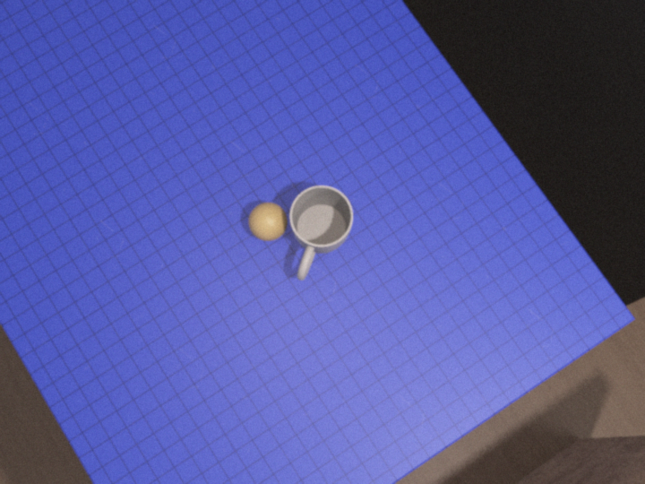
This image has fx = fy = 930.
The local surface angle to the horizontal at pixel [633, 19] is 90°.
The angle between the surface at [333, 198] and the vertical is 4°.
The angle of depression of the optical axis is 77°.
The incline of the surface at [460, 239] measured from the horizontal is 0°.
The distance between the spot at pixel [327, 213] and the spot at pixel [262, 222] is 4 inches.
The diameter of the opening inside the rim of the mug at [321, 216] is 3 inches.
